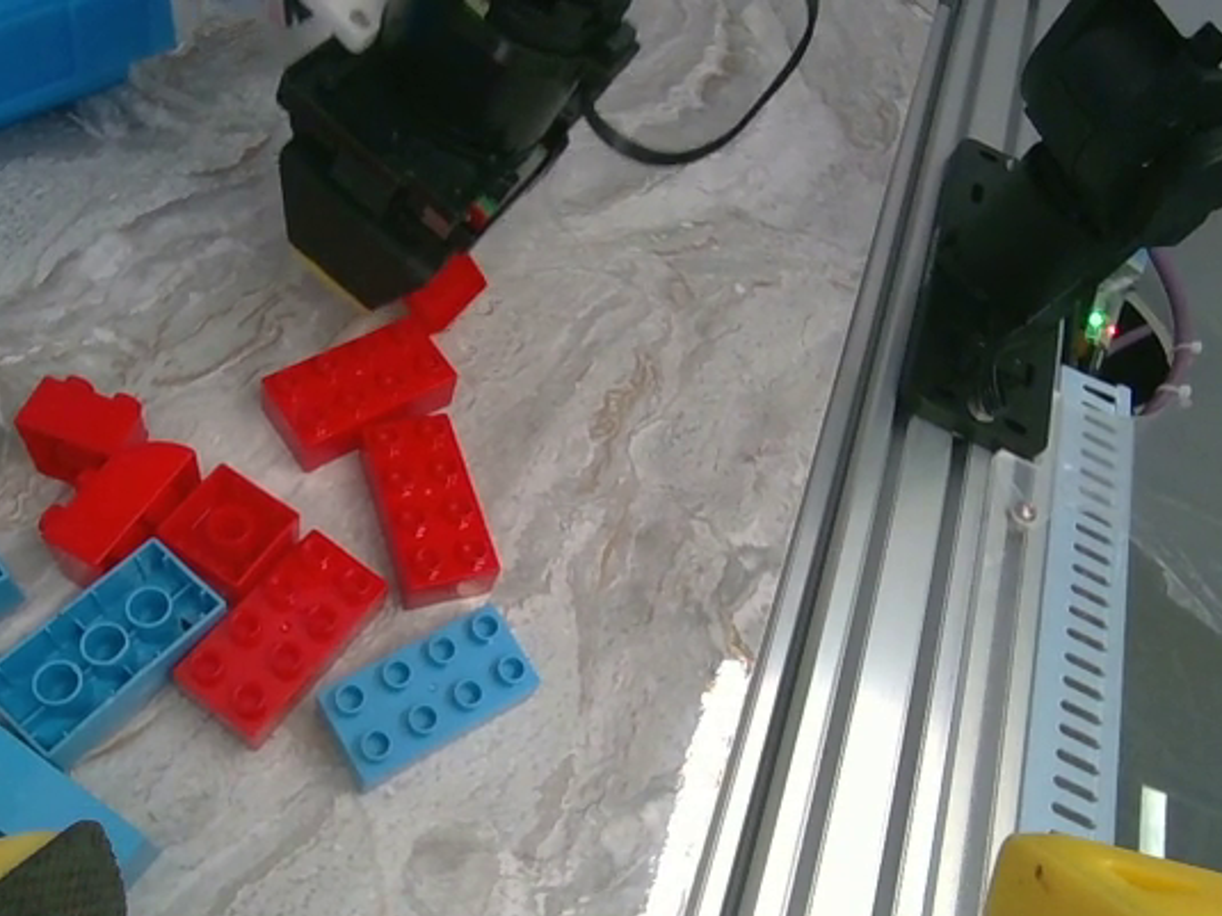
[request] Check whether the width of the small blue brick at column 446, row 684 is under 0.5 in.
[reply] No
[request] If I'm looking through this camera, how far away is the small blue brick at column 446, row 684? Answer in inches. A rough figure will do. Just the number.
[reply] 11
